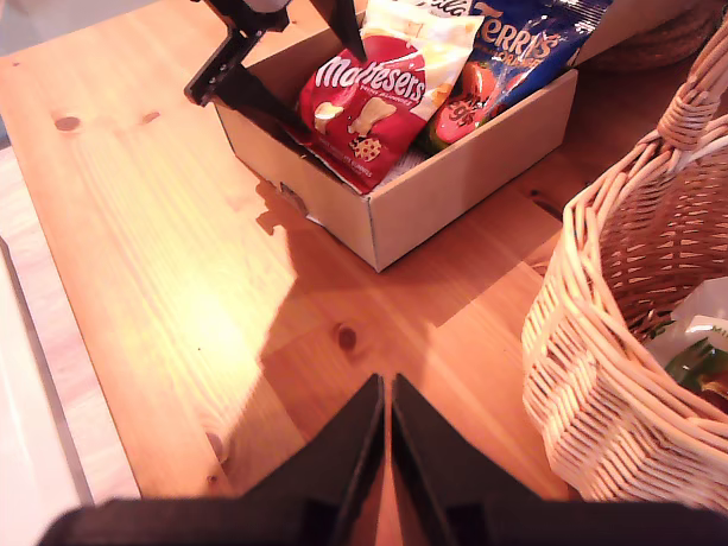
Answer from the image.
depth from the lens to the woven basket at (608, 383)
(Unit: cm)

19.6

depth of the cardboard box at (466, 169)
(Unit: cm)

37.0

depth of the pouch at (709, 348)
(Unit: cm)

24.5

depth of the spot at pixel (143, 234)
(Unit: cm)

43.4

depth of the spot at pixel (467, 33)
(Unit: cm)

42.2

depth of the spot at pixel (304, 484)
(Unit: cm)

8.1

